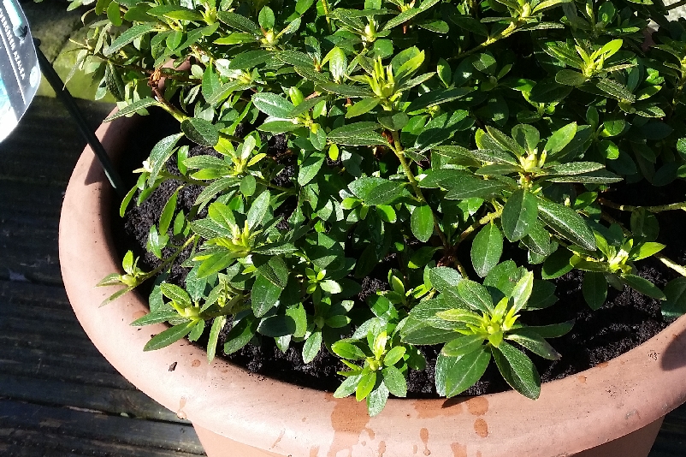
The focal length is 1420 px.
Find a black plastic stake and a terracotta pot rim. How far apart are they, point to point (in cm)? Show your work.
Black plastic stake: pixel (80, 121), depth ≈ 79.8 cm
Terracotta pot rim: pixel (397, 423), depth ≈ 70.8 cm
Offset in the image plane ≈ 23.2 cm
Depth offset = 79.8 - 70.8 = 9.0 cm
Straight-line distance = sqrt(offset in the image plane^2 + depth offset^2) = sqrt(23.2^2 + 9.0^2) = 24.9 cm
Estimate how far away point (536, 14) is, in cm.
71.1
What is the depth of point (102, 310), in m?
0.772
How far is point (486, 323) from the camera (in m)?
0.646
